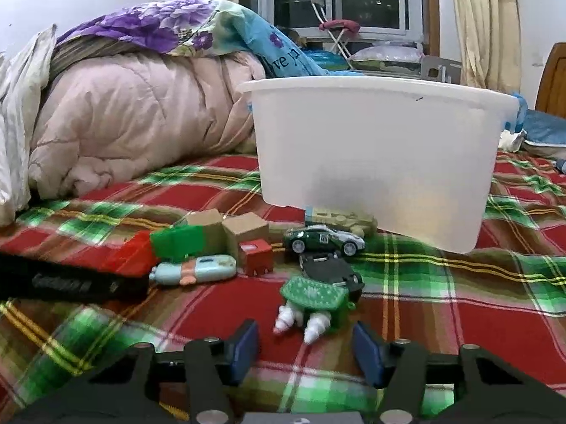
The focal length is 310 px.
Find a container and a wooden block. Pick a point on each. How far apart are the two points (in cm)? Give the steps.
Container: at (406, 152), depth ≈ 23.4 cm
Wooden block: at (243, 227), depth ≈ 23.4 cm
Gap across the image ≈ 14.3 cm
Depth gap = 23.4 - 23.4 = 0.0 cm
Total distance = √(gap across the image² + depth gap²) = √(14.3² + 0.0²) = 14.3 cm
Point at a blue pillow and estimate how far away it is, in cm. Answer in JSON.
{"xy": [546, 129], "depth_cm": 68.2}
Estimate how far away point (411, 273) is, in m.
0.22
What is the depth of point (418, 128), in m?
0.22
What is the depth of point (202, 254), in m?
0.24
